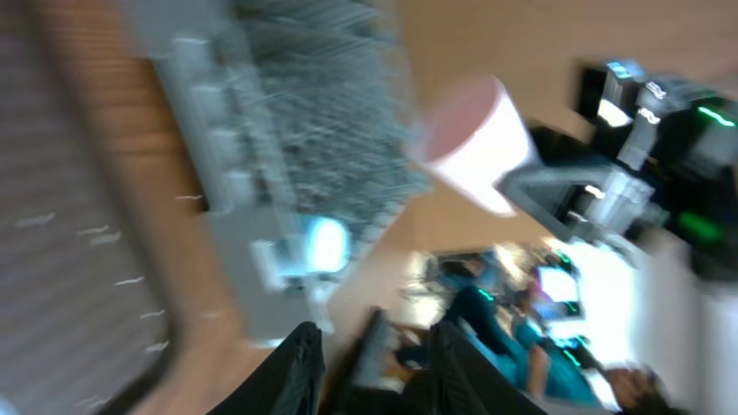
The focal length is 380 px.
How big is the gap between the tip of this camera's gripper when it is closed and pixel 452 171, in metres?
0.176

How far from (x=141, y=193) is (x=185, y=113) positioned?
0.081 metres

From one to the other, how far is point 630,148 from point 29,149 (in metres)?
0.421

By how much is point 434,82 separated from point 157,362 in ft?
2.450

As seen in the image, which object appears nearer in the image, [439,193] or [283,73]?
[283,73]

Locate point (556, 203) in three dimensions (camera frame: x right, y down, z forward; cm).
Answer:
(12.7, -0.3, 25.7)

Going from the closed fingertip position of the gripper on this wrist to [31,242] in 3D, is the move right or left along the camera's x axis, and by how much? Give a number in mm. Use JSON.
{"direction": "left", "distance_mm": 222}

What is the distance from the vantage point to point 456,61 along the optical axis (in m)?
0.812

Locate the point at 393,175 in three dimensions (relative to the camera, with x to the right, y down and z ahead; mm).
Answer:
(43, -63, 734)

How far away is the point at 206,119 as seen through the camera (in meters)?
0.333

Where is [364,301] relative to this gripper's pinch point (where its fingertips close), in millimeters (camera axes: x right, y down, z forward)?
(-11, 136, 588)

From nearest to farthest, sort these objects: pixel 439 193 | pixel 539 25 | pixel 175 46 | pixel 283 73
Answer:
pixel 175 46 < pixel 283 73 < pixel 539 25 < pixel 439 193

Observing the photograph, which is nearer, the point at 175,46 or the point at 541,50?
the point at 175,46

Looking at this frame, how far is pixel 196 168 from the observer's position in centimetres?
37.3

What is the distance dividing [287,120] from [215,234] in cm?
19.7

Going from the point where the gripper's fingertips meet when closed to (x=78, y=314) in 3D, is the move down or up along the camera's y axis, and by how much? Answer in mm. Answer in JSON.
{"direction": "down", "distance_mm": 41}

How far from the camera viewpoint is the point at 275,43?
0.492 meters

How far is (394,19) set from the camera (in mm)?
817

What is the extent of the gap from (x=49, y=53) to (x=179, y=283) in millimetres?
202

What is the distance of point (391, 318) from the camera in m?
0.771

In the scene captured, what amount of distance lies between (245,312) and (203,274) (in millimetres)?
63

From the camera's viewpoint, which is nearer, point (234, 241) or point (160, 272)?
point (160, 272)

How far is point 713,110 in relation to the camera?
10.55 inches

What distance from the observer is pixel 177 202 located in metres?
0.350

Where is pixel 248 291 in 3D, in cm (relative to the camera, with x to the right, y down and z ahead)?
(-12.7, 8.5, 38.6)

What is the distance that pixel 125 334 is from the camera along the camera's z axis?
28.9cm

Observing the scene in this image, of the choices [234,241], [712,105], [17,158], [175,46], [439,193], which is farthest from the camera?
[439,193]
